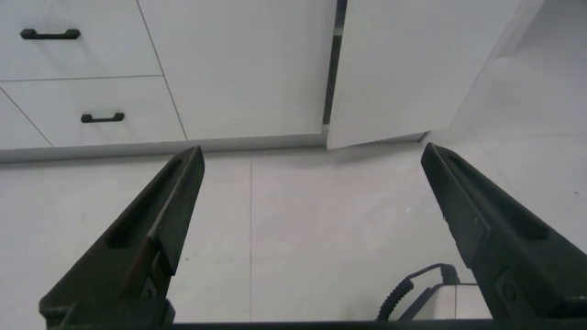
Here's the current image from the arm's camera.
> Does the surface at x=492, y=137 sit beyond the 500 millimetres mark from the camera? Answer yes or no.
yes
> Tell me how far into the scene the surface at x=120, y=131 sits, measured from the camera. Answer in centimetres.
80.4 centimetres
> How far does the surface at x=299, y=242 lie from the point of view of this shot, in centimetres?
77.7 centimetres
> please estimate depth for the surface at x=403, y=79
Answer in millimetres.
771 millimetres
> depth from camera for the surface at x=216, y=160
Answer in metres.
0.943 metres
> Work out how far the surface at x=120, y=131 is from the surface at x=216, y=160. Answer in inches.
10.9 inches
